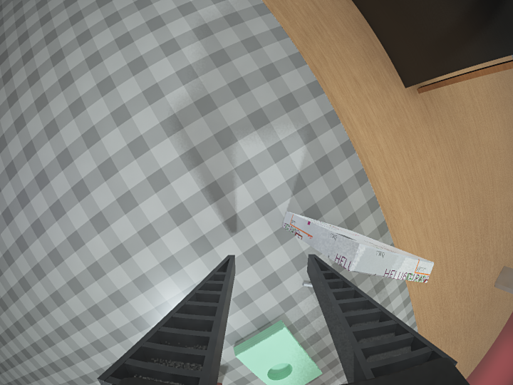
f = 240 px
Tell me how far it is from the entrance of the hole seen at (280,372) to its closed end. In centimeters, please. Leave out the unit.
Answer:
1.1
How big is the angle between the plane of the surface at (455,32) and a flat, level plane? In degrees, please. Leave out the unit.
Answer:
90
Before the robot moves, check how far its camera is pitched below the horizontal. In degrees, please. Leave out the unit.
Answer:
76
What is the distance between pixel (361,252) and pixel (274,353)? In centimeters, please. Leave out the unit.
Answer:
15.9
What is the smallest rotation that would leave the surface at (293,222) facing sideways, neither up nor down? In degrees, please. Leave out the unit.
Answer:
0
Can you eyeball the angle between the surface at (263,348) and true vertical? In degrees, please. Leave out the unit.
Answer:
90
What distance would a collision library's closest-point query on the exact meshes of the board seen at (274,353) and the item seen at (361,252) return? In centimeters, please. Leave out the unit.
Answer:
8.6
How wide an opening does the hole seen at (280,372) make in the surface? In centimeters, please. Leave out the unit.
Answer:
2.7
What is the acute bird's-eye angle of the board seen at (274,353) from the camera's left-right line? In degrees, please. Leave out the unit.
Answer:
59
